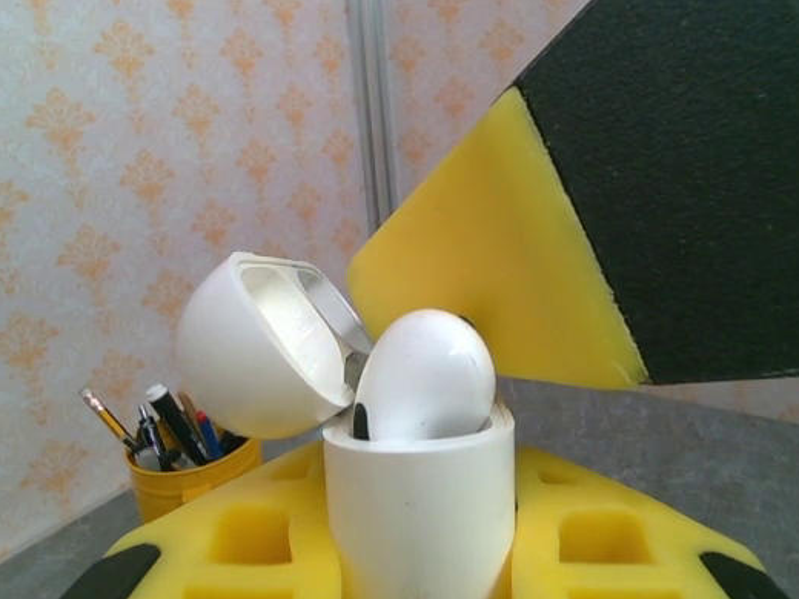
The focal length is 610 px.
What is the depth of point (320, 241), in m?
0.818
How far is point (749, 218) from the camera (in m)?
0.060
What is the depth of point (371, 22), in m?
0.823
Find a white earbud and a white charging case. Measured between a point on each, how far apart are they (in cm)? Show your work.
White earbud: at (424, 377), depth ≈ 6.4 cm
White charging case: at (420, 518), depth ≈ 5.7 cm
Offset in the image plane ≈ 1.2 cm
Depth offset = 6.4 − 5.7 = 0.7 cm
Total distance = √(offset in the image plane² + depth offset²) = √(1.2² + 0.7²) = 1.4 cm
